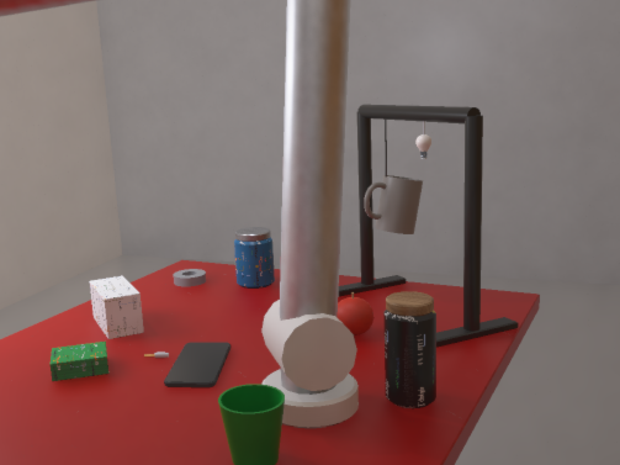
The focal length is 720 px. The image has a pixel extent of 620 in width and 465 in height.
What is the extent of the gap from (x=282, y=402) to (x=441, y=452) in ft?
0.632

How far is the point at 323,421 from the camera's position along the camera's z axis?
0.887 m

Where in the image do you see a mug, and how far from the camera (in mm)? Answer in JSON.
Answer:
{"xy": [396, 204], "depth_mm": 1318}

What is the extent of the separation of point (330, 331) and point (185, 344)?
36.1 centimetres

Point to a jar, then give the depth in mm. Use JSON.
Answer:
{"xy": [411, 349], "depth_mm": 916}

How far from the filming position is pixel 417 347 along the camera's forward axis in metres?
0.915

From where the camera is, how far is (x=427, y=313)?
36.02 inches

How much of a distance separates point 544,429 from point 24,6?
239.3cm

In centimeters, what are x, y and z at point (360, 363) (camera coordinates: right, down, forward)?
(7.4, 19.5, 108.4)

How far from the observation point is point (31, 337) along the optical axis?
1.223 meters

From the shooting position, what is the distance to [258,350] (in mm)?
1139

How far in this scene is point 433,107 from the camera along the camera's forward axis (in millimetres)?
1177

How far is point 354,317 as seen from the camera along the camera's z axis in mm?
1165

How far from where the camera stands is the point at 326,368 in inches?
34.85

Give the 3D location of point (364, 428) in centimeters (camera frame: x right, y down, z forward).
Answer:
(6.5, 24.0, 89.0)
